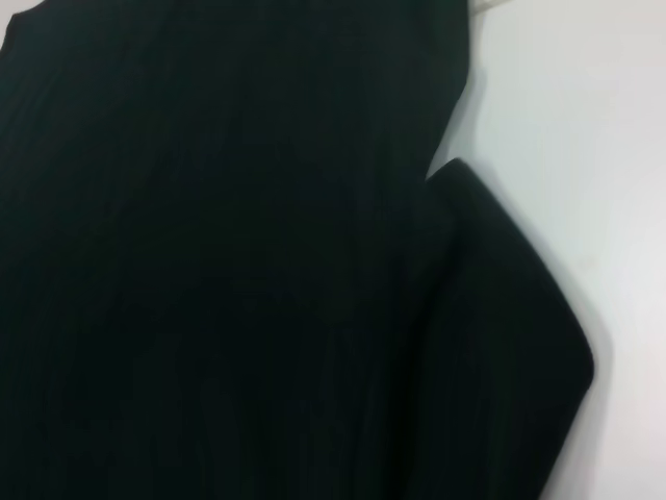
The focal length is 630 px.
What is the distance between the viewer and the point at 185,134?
0.40 meters

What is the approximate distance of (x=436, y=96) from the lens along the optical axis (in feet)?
0.98

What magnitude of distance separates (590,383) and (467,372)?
0.04 meters

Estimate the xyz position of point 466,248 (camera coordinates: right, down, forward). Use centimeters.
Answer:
(5.0, -0.2, 24.8)

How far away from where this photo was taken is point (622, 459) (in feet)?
0.60

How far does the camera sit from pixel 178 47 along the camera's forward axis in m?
0.47

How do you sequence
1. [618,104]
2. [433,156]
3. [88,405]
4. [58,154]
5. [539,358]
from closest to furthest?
[539,358], [618,104], [433,156], [88,405], [58,154]

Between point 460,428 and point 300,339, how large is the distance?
0.08 metres

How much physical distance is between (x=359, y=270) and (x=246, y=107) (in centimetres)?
15.9

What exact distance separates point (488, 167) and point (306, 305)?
0.10 m

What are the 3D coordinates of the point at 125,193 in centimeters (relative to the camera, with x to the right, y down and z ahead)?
(-13.8, -3.8, 41.0)

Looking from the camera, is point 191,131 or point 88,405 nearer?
point 88,405

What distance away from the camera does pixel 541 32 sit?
286mm

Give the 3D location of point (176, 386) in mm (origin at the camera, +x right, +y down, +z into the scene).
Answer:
(-77, 63, 298)

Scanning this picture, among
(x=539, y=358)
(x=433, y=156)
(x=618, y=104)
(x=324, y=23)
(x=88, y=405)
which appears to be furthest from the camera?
(x=324, y=23)

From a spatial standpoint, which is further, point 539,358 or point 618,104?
point 618,104

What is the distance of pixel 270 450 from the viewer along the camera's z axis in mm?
253

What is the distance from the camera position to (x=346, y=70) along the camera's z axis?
0.34 m

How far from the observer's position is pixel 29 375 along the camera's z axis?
0.37 metres

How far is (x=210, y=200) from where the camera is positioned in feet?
1.17

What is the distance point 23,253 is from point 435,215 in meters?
0.32

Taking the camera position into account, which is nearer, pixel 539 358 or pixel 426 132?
pixel 539 358

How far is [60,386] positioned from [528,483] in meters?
0.26
